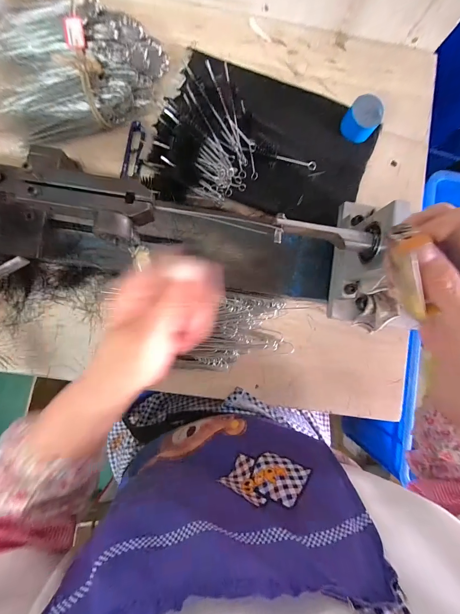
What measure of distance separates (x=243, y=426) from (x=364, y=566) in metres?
0.151

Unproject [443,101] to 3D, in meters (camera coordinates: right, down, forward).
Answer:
(0.766, -0.736, 0.983)

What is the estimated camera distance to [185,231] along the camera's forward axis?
0.367 m

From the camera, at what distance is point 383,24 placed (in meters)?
0.414

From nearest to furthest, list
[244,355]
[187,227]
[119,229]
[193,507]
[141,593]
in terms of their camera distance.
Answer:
1. [141,593]
2. [193,507]
3. [119,229]
4. [187,227]
5. [244,355]

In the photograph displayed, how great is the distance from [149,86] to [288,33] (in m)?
0.239

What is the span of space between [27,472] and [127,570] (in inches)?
4.62

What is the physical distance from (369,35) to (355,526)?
0.640 m

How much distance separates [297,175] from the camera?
0.412 m

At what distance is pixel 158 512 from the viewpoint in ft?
0.653

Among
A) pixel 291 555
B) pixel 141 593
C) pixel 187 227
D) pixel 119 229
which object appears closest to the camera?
pixel 141 593

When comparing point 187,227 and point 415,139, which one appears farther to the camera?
point 415,139

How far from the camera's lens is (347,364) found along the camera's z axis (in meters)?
0.420

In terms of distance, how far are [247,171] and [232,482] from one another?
39.8 cm

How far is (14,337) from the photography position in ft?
1.261

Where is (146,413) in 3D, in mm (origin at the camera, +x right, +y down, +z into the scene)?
(-133, 171, 437)

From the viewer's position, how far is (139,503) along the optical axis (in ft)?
0.686

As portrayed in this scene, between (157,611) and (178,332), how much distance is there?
15.0 cm

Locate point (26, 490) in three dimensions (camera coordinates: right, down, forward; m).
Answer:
(-0.160, 0.145, 0.216)

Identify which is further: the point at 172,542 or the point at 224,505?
the point at 224,505

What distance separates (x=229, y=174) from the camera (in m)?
0.393

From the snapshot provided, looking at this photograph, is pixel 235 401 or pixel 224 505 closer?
pixel 224 505

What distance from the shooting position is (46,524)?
0.777ft
